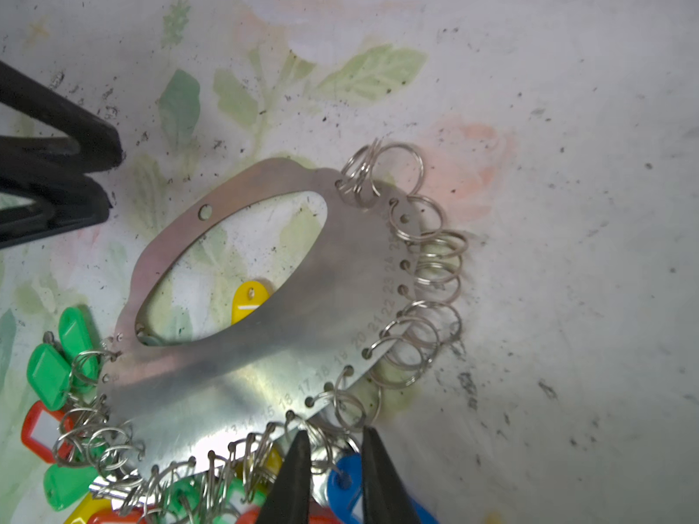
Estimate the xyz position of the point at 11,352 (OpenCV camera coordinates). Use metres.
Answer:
(-0.212, 0.053, 0.171)

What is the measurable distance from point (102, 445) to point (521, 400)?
188mm

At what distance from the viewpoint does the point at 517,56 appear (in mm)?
136

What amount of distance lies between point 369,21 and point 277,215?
10.5cm

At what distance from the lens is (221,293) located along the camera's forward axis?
5.73 inches

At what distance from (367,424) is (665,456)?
97mm

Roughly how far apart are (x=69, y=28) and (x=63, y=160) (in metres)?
0.203

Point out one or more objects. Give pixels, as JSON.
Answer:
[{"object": "keyring", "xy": [309, 318]}]

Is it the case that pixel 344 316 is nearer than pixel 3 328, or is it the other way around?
pixel 344 316

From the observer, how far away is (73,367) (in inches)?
5.94

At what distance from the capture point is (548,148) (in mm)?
125

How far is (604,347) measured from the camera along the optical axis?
0.107 meters

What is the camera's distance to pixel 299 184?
0.148m

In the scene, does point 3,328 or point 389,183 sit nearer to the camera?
point 389,183

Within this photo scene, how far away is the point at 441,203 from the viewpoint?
0.130 metres

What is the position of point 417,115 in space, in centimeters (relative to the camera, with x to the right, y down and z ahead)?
(3.1, -6.3, 14.1)

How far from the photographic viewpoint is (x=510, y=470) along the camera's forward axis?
105 mm

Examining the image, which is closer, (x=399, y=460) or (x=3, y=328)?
(x=399, y=460)
